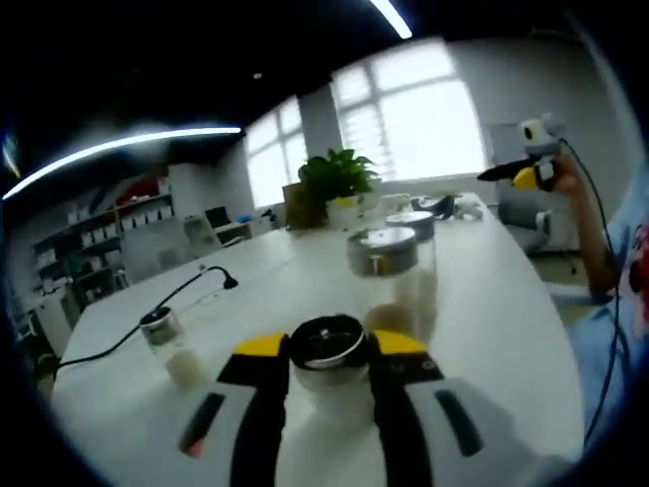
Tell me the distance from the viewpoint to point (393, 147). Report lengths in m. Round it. 2.27 metres
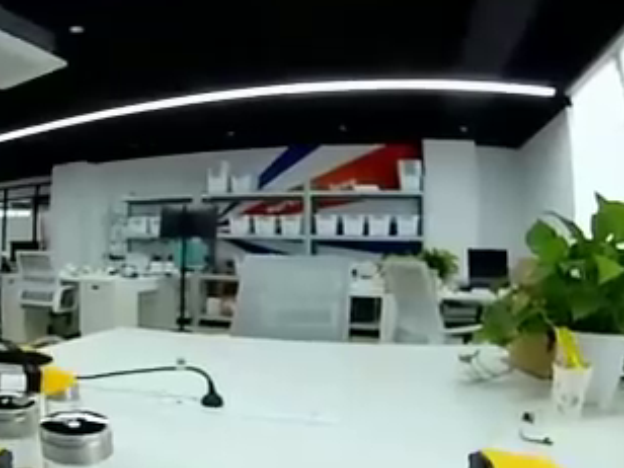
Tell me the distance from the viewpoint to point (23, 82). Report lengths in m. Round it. 3.00 metres
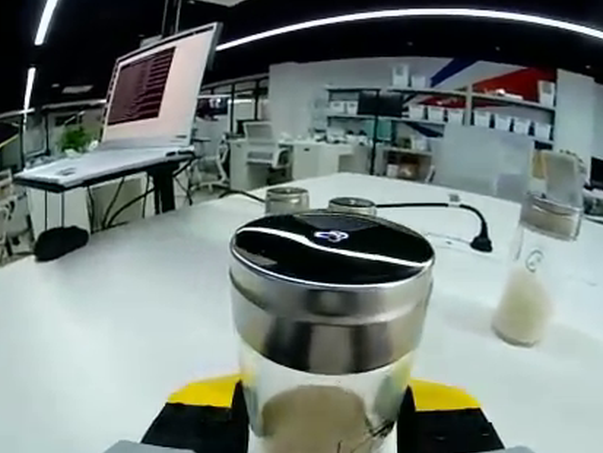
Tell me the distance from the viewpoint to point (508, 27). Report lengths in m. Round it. 2.97 metres
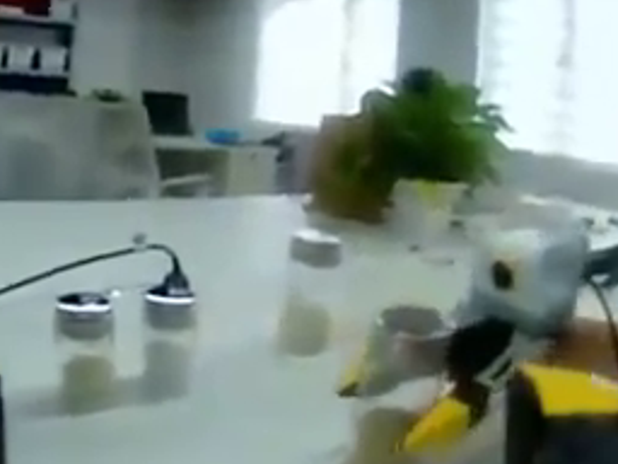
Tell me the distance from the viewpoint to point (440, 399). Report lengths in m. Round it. 0.32 metres
